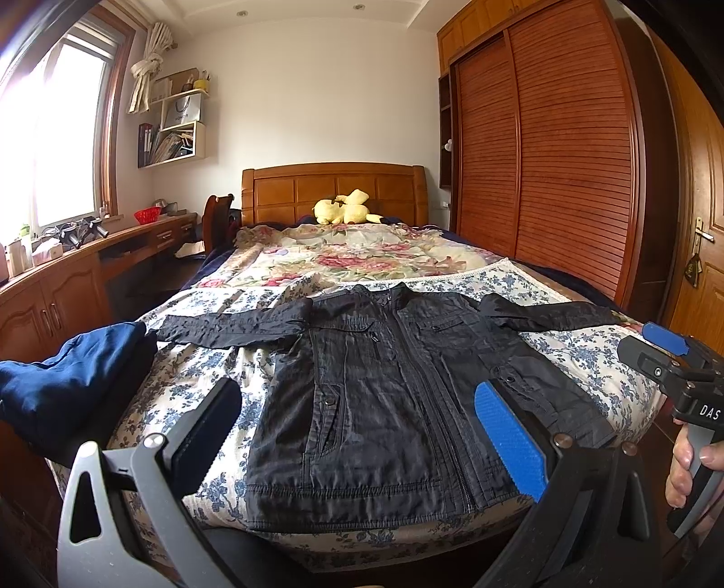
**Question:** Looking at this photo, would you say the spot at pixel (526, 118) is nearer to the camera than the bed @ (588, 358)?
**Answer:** no

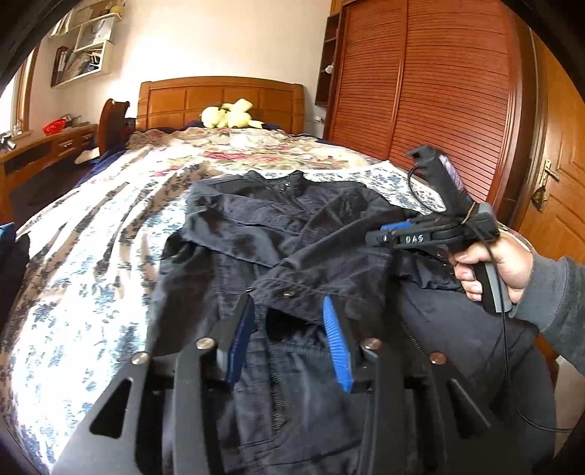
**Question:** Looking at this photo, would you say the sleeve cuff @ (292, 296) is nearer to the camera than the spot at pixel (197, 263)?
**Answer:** yes

